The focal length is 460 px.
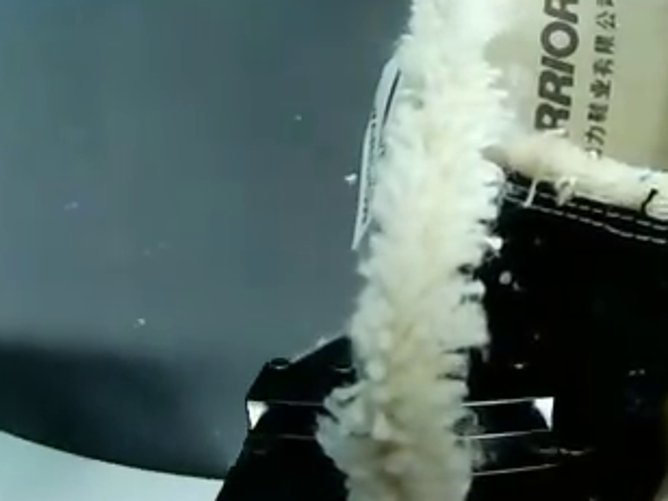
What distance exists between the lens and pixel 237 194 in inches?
8.03

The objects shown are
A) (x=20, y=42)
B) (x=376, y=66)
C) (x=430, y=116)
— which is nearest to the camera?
(x=430, y=116)

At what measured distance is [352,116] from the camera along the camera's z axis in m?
0.19

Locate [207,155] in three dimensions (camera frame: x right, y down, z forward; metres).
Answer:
(-0.059, -0.042, 0.202)

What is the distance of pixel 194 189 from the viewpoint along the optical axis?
20.6cm

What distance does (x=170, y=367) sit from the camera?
0.23 m

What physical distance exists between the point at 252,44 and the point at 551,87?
0.466 ft

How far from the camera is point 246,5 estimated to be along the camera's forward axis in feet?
0.61

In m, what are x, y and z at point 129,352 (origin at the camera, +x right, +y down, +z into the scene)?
(-0.113, 0.060, 0.232)

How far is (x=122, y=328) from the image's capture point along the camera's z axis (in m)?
0.23

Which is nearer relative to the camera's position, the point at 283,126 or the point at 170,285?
the point at 283,126

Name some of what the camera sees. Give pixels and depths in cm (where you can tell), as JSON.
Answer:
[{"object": "black tongue", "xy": [601, 298]}, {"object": "cream insole", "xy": [614, 18], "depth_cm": 8.3}]

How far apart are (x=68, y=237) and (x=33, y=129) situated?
0.210ft

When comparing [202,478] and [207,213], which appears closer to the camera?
[207,213]

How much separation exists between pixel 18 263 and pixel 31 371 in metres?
0.07

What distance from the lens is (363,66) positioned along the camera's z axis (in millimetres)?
184

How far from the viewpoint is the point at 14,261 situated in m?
0.23

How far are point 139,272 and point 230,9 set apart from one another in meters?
0.14
